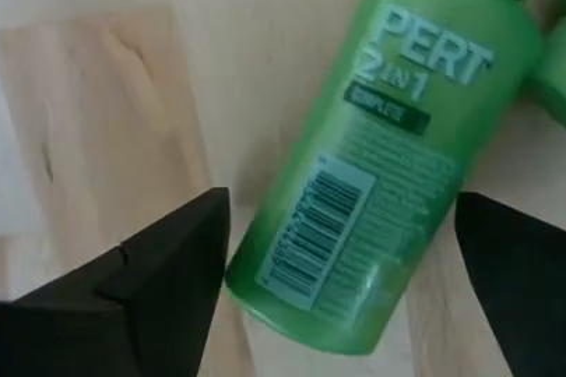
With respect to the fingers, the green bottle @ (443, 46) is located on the right.
